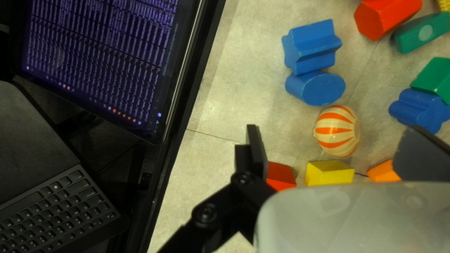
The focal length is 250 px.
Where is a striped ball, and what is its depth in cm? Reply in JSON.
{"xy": [336, 131], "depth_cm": 25.1}
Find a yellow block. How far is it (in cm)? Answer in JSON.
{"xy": [329, 173], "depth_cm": 28.0}
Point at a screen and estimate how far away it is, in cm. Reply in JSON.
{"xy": [99, 61], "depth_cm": 25.3}
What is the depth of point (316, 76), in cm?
23.0
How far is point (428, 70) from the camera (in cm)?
28.4
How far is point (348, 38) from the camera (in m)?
0.264
